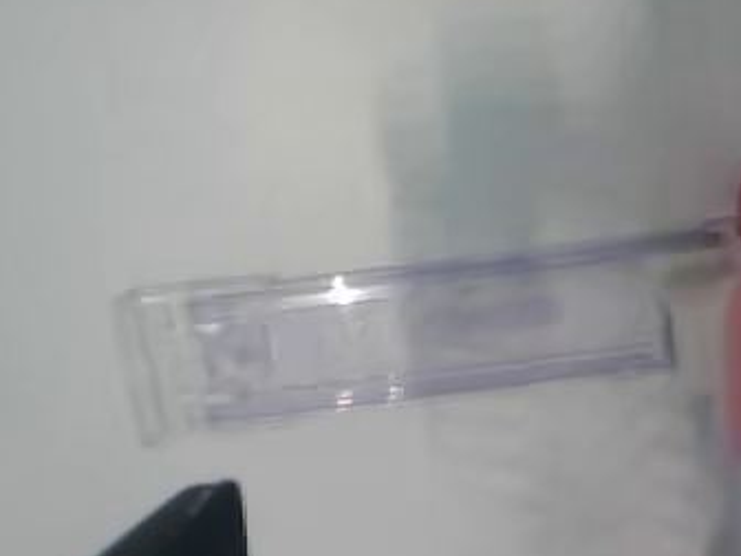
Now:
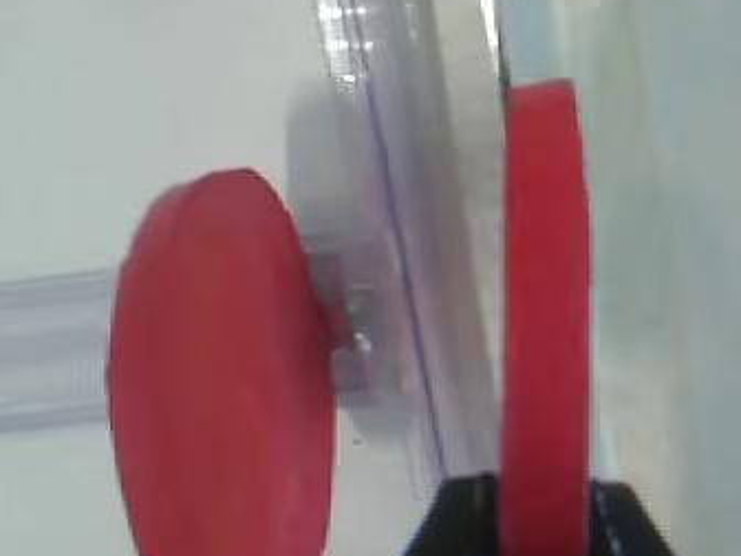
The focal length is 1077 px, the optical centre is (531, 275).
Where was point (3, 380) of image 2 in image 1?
[465, 347]
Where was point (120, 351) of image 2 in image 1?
out of view
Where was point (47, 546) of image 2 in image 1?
[476, 501]
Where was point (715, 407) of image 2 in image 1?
out of view
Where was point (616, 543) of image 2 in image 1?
on the gripper
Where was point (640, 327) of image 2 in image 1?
out of view
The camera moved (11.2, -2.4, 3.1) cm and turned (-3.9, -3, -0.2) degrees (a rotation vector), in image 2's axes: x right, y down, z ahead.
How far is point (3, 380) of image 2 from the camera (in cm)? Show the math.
In image 1: (465, 347)
Lens distortion: small
Without the rotation = (465, 347) rotated by (3.9, 3, 0.2) degrees = (521, 273)
Shift in x = 521 - 3 = 518 px
Pixels from centre = 521 - 531 = -10 px
Depth = (focal length · move right - pixels from centre · move ahead) / shift = (1077 · 11.2 - (-10) · 3.1) / 518 = (12062.4 - (-31)) / 518 = 12093.4 / 518 = 23.3 cm
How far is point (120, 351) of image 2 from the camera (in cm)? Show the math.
In image 1: out of view, so can't triangulate
Depth ≈ 14.7 cm
